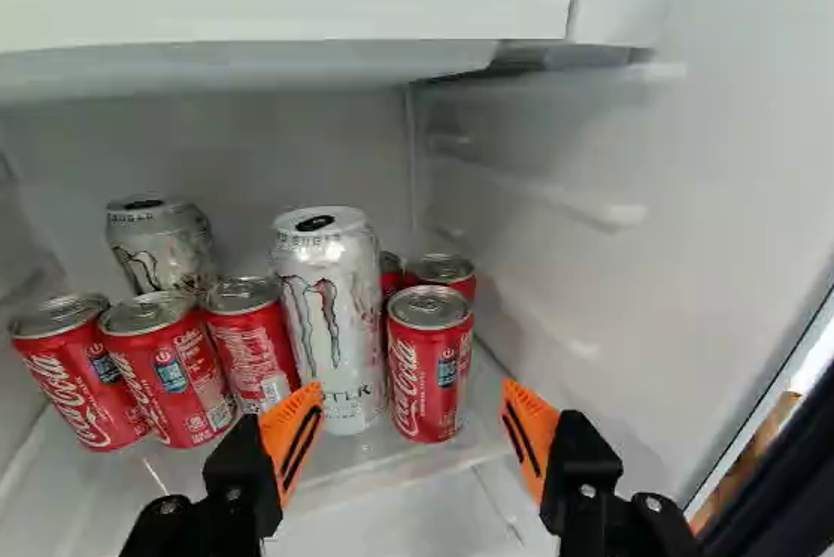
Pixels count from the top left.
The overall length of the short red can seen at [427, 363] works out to 11.3 cm.
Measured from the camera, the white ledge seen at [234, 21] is 10.9 cm away.
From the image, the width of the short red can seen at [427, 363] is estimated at 5.3 cm.
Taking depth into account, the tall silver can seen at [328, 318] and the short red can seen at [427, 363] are 6.6 cm apart.
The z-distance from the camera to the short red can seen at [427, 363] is 22.0 cm.
